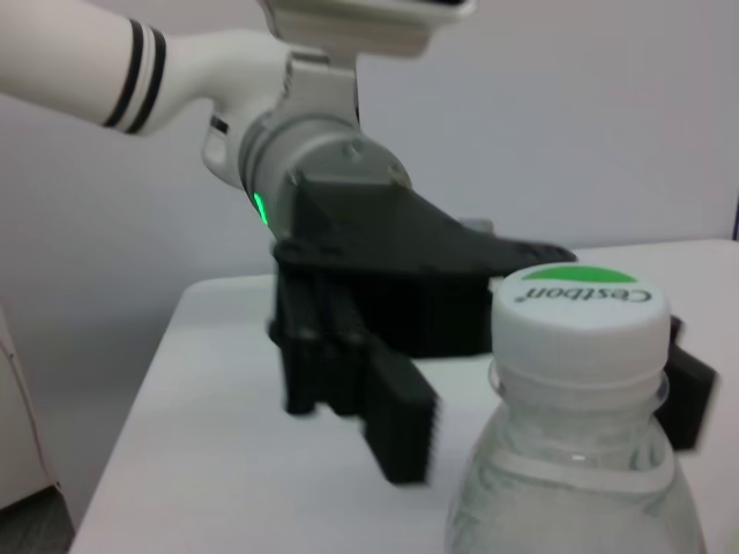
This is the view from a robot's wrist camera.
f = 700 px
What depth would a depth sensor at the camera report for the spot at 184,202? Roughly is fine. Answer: 720mm.
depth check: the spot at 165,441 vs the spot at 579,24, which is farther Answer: The spot at 579,24.
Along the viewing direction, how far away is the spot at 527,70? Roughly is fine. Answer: 691mm.
